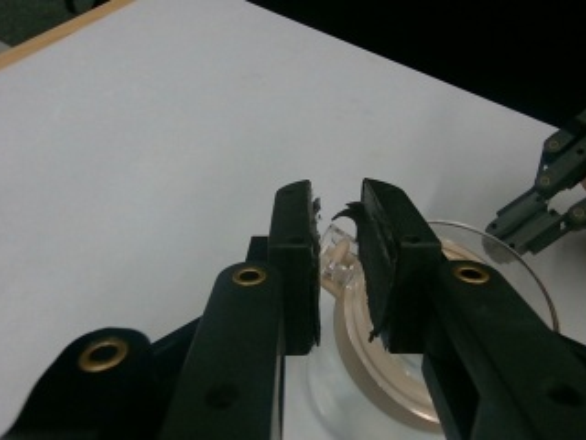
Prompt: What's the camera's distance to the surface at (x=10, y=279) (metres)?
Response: 0.236 metres

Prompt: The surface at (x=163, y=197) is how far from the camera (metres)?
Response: 0.286 metres

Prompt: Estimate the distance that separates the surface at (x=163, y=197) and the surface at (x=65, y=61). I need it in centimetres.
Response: 18.0 centimetres

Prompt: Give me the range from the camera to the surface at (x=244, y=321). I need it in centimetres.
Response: 6.3 centimetres

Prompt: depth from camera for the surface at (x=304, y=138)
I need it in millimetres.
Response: 345 millimetres

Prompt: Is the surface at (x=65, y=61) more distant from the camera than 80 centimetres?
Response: no

